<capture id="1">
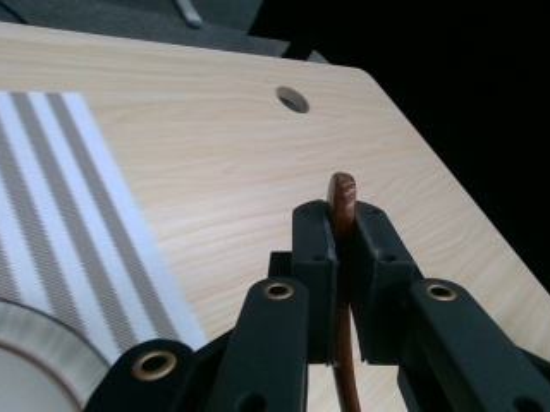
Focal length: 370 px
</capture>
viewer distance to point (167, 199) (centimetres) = 30.2
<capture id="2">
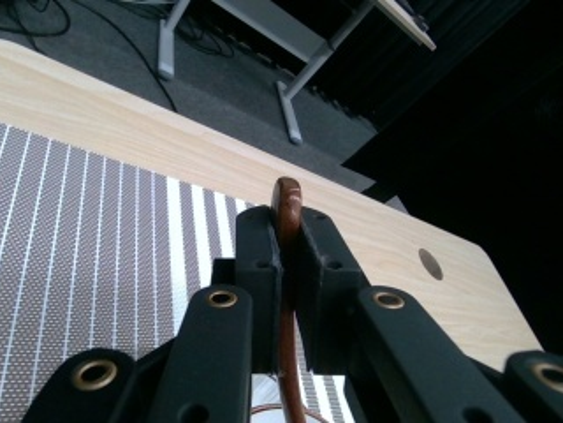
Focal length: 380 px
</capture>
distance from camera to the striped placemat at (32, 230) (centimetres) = 21.1
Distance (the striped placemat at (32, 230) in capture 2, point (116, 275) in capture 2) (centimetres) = 5.6
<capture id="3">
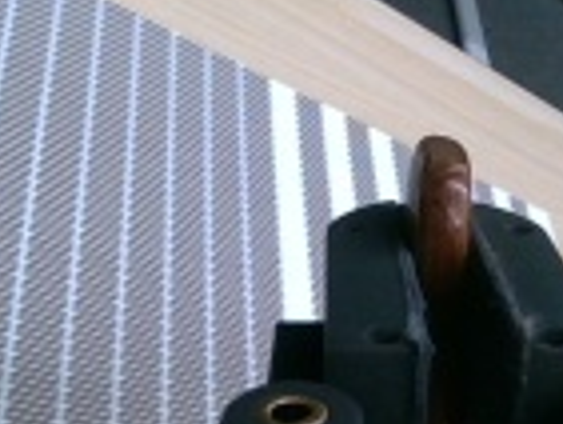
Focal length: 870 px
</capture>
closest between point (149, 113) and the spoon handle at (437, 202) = spoon handle at (437, 202)
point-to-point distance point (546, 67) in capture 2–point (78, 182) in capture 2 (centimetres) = 162.3
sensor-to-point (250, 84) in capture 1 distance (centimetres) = 45.6
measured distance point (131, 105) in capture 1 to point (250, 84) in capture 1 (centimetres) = 16.0
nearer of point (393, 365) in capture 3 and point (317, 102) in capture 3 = point (393, 365) in capture 3
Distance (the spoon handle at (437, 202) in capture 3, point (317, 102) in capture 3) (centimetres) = 22.7
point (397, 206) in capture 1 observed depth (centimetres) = 45.3
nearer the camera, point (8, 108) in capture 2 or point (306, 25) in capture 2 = point (8, 108) in capture 2
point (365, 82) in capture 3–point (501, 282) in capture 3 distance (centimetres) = 26.8
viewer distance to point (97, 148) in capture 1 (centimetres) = 29.9
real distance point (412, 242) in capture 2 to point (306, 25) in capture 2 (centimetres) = 193.1
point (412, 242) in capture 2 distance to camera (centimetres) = 55.3
